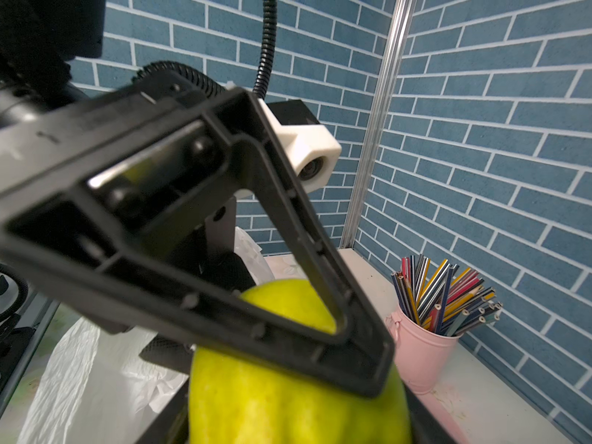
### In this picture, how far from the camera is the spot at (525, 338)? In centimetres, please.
43.7 centimetres

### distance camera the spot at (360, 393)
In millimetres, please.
59 millimetres

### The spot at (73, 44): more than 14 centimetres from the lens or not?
No

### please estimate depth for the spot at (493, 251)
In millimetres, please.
481 millimetres

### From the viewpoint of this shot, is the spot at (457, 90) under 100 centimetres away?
Yes

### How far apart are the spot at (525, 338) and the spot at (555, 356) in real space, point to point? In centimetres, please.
3.9 centimetres

